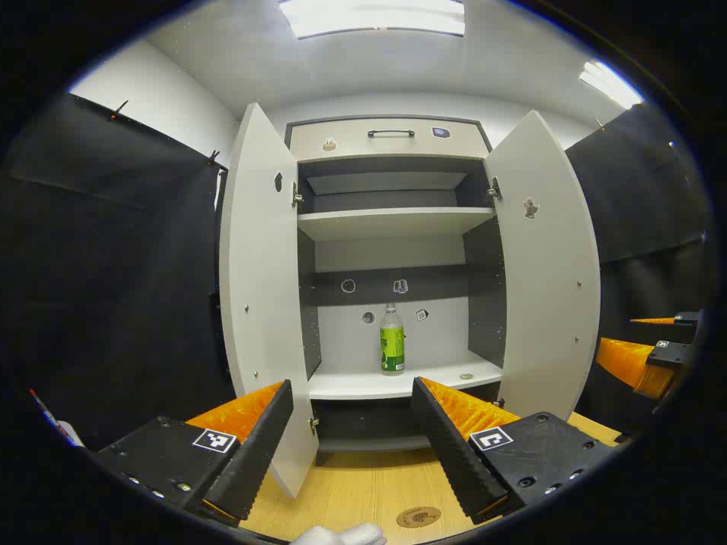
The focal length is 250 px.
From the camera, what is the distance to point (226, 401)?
880mm

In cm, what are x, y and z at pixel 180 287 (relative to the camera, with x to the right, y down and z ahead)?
(-74.9, 6.6, 78.7)

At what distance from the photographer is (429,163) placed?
1.766ft

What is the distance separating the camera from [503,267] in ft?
1.651

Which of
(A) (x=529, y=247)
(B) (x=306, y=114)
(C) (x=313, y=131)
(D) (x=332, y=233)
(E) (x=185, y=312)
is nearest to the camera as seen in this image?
(A) (x=529, y=247)

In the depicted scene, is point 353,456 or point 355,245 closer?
point 353,456

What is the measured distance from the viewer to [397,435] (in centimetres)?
50.7

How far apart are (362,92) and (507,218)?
1.993 metres

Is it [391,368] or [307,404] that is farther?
[391,368]

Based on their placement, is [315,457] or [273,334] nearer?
[273,334]

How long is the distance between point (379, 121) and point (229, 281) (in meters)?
0.567

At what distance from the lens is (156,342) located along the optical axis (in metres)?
0.609

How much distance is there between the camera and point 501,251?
0.507 metres

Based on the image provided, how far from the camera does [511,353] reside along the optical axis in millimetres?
446

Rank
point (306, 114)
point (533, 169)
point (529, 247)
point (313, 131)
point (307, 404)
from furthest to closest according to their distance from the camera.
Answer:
point (306, 114), point (313, 131), point (307, 404), point (529, 247), point (533, 169)

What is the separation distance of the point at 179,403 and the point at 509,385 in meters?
1.120

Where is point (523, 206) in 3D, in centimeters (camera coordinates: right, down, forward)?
(31.8, -14.8, 38.6)

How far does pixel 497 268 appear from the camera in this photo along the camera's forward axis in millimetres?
531

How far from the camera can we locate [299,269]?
21.35 inches

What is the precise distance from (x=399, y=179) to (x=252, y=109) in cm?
47.2

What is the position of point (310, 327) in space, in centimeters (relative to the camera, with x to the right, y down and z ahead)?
(-13.9, 16.6, 61.6)

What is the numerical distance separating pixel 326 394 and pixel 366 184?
643 mm

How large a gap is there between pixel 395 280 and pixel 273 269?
450mm
